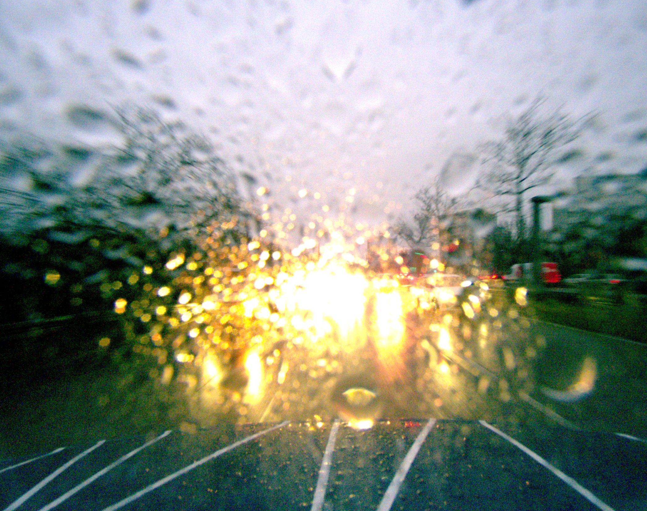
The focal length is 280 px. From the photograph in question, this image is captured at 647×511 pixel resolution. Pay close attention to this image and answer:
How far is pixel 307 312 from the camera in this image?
1293 centimetres

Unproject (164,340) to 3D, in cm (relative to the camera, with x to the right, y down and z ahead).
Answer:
(-506, 274, 918)

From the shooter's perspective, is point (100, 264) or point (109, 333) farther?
point (100, 264)

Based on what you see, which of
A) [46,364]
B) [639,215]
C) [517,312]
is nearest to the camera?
[46,364]

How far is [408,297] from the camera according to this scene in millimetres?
14384

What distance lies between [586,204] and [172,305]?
22555 millimetres

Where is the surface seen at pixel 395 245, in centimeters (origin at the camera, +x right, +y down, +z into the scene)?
(1126, -142, 4291)

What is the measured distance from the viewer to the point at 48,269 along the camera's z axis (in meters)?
12.4

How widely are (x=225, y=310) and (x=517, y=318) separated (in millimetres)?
9430

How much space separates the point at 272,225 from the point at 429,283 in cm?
3027

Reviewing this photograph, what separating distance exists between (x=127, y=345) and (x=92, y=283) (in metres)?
8.47

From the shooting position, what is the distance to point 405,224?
40.7 meters

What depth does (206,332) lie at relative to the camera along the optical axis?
8270 millimetres

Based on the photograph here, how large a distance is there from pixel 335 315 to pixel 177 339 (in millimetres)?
5707

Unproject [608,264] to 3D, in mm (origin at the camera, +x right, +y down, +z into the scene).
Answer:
(40104, 1165, 37407)

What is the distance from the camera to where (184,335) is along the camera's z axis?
8893 mm

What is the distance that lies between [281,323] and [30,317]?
630cm

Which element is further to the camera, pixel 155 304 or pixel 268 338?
pixel 155 304

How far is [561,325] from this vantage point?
24.2 feet

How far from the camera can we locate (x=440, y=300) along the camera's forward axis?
35.4 feet

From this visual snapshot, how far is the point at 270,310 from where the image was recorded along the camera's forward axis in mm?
9862

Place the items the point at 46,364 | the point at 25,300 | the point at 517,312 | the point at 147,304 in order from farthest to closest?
1. the point at 147,304
2. the point at 517,312
3. the point at 25,300
4. the point at 46,364

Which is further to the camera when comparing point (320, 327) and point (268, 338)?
point (320, 327)
